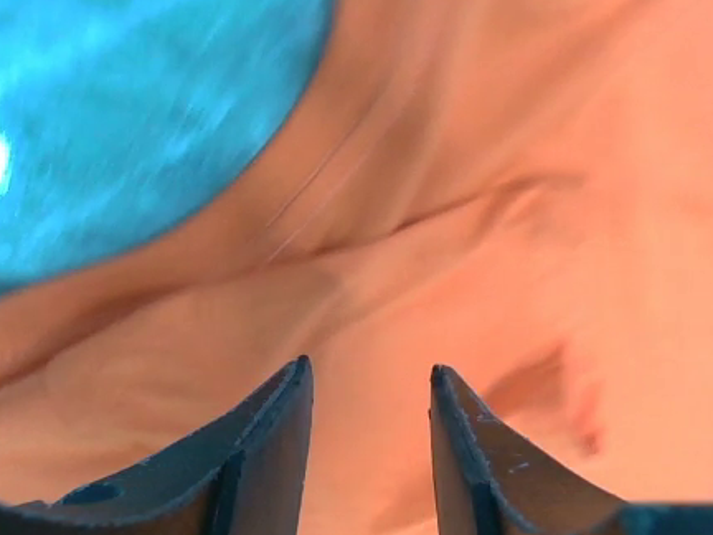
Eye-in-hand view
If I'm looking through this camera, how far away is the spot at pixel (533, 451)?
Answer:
3.6 in
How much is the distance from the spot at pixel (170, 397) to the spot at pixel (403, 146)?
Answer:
4.5 in
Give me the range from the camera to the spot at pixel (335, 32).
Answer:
7.7 in
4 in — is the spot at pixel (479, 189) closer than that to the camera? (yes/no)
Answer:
no
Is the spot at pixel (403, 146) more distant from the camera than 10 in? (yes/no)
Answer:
no
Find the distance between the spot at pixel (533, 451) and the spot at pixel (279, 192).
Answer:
5.4 in
